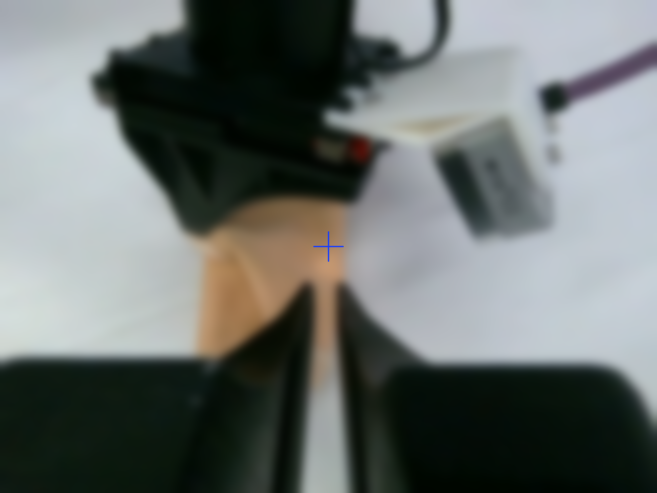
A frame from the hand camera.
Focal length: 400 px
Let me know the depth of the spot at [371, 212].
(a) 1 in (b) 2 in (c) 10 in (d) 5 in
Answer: c
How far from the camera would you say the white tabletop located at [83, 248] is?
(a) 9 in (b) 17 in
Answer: a
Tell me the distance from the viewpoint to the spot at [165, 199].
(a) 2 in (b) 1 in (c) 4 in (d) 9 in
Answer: d
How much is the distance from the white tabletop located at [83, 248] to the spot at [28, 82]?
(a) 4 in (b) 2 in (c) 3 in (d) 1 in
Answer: a
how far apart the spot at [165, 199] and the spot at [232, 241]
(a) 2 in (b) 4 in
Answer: a
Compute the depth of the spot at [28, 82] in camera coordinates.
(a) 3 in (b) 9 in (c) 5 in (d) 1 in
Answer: b
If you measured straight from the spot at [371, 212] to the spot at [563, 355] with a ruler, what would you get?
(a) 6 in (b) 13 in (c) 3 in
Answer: a
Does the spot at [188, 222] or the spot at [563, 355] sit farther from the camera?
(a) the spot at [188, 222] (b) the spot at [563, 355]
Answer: b
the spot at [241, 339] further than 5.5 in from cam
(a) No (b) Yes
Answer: b
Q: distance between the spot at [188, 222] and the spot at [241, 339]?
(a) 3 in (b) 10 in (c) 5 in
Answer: a
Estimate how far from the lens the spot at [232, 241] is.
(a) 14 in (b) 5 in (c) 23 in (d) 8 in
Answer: d
